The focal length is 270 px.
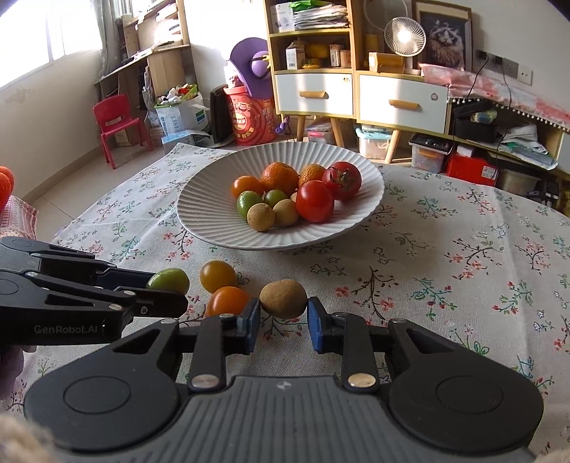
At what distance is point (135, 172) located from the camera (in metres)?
1.370

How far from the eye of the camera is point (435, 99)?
769mm

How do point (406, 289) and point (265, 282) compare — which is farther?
point (265, 282)

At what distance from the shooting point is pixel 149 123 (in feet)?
5.284

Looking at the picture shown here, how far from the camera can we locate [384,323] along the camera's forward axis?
0.172 m

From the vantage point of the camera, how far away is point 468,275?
0.615 feet

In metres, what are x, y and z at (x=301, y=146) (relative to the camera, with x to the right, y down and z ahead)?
(0.025, -0.125, 0.331)

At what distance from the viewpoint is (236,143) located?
1.426 meters

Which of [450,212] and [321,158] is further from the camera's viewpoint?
[321,158]

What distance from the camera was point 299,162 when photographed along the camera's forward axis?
1.057 ft

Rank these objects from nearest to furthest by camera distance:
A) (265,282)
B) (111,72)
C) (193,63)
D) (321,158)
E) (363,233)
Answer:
(265,282) < (363,233) < (321,158) < (193,63) < (111,72)

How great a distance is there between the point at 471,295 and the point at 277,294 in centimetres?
16.1

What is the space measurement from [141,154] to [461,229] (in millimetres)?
1940

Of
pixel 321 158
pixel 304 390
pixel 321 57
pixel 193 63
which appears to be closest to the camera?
pixel 304 390

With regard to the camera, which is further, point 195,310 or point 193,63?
point 193,63

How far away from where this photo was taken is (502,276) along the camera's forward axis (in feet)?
0.574

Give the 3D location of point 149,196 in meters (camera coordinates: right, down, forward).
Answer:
(-0.199, -0.068, 0.356)

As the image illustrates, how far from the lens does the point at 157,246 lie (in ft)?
0.878

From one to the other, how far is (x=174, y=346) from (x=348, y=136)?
125.6 centimetres

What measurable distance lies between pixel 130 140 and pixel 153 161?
71.2 centimetres

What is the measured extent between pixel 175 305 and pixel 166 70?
73.11 inches

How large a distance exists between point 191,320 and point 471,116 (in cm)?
108.3

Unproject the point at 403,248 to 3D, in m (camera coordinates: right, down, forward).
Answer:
(0.110, 0.006, 0.225)
